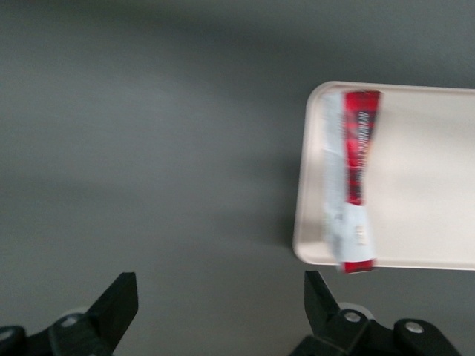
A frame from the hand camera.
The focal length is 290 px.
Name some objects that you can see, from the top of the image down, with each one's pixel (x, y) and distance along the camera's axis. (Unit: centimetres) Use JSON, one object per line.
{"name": "red and white packet", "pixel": [349, 117], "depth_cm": 29.0}
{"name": "white plastic tray", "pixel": [419, 187], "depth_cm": 41.9}

